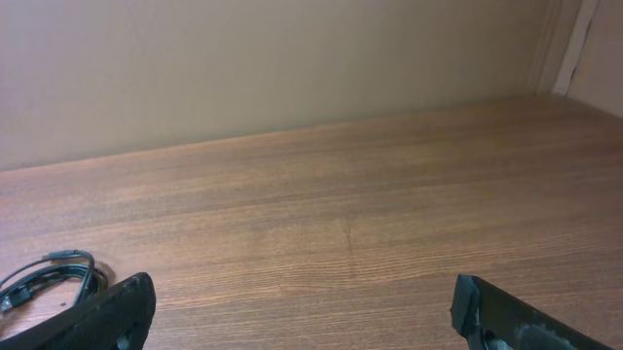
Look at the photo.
What's the length of the vector from pixel [311, 320] to pixel [503, 153]? Report lengths in cm. Roughly is fine. Use a full sentence. In the real scene, pixel [311, 320] and pixel [503, 153] are separated by 37 centimeters, point to point.
Measure the straight-line distance from pixel [188, 157] to pixel [408, 226]. Report lengths in cm. Roughly is fine. Use a full sentence. The straight-line distance between pixel [188, 157] and pixel [408, 226] is 40 centimeters.
quick q: pixel [408, 226] farther from cam than pixel [602, 34]? (yes/no) No.
Pixel [311, 320] is it farther from camera than pixel [340, 17]? (yes/no) No.
does the camera sit more than 20 centimeters from pixel [188, 281]
(yes/no) Yes.
What's the distance between pixel [188, 281] and pixel [340, 17]? Report lengths in cm. Roughly is fine. Use a full sentence. The distance of pixel [188, 281] from pixel [340, 17] is about 47 centimeters.
From the camera, how far is pixel [503, 153]? Report lengths in cm. Roughly is fine. Use a full sentence. The distance between the lens and pixel [503, 153] is 46 centimeters.
